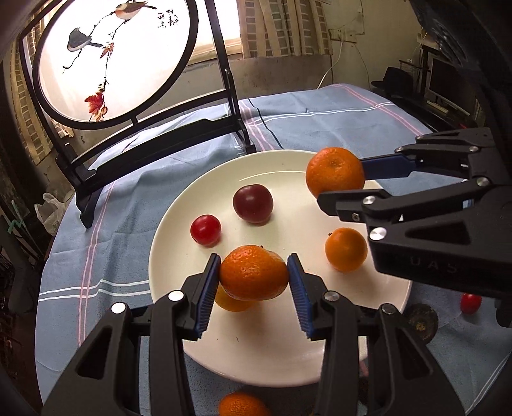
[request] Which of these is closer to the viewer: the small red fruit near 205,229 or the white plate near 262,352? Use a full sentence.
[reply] Of the small red fruit near 205,229 and the white plate near 262,352, nearest the camera position is the white plate.
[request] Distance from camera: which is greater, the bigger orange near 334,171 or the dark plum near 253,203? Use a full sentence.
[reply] Of the pair the bigger orange near 334,171 and the dark plum near 253,203, the one farther out is the dark plum.
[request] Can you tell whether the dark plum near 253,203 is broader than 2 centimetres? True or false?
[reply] true
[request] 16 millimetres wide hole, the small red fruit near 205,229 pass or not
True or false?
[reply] false
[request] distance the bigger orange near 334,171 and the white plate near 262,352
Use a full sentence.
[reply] The distance of the bigger orange near 334,171 from the white plate near 262,352 is about 14.6 centimetres.
